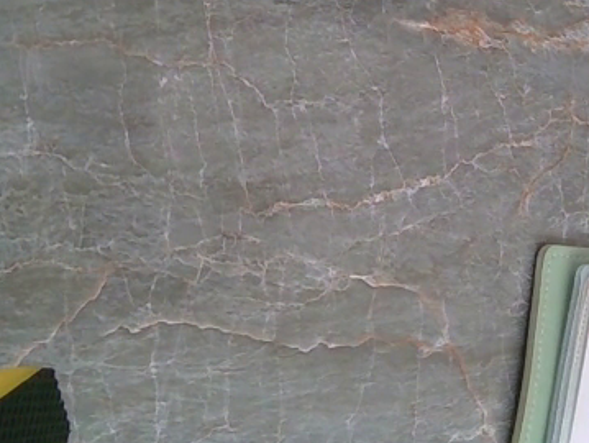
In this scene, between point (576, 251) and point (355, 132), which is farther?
point (576, 251)

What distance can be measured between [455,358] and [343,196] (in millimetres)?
68

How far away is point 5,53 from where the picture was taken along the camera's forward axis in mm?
163

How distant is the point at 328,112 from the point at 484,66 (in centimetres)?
5.5

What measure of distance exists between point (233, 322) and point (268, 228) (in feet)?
0.092

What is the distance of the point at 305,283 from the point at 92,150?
7.0 centimetres

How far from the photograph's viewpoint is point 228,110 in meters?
0.180

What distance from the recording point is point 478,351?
0.215 m

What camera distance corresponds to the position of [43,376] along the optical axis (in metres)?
0.097

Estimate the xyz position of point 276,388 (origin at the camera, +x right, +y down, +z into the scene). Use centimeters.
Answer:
(-0.5, 4.9, 19.7)

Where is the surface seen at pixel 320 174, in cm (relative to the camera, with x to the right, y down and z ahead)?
(0.8, -1.4, 19.0)

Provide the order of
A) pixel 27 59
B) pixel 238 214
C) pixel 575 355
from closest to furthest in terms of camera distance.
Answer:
pixel 27 59 < pixel 238 214 < pixel 575 355

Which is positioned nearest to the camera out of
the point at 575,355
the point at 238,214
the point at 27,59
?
the point at 27,59

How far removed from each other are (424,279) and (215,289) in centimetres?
6.6

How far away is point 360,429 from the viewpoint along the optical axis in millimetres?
207

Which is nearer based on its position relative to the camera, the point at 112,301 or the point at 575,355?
the point at 112,301

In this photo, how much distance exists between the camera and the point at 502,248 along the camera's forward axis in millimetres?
212

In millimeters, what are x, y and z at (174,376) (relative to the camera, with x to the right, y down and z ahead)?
(-32, 42, 188)

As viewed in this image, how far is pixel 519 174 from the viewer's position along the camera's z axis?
0.209 meters

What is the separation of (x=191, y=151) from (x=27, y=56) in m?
0.046

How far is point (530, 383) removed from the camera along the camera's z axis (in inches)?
8.53

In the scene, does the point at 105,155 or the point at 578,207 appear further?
the point at 578,207

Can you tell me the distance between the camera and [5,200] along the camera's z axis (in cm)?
16.8
